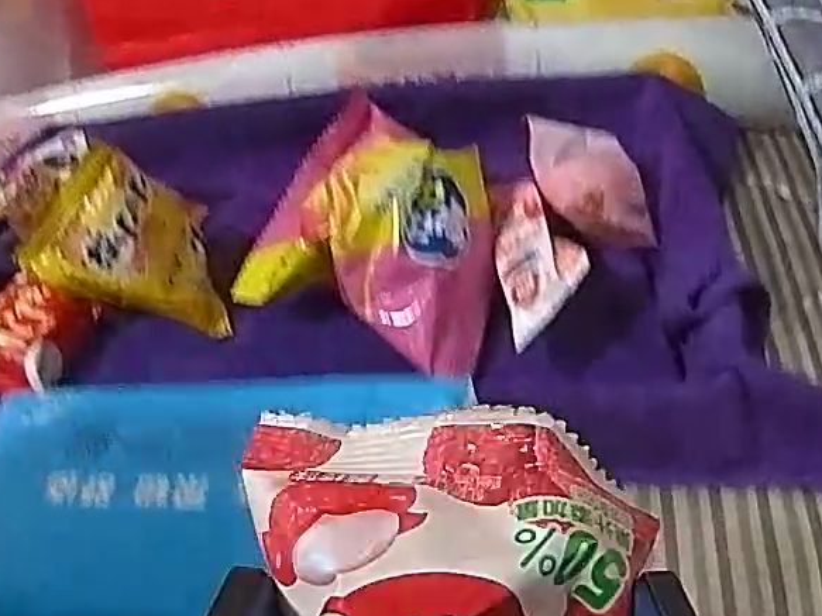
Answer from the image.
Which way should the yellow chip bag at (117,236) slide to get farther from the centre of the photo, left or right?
Left.
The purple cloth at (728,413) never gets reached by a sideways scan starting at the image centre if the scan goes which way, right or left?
Left.
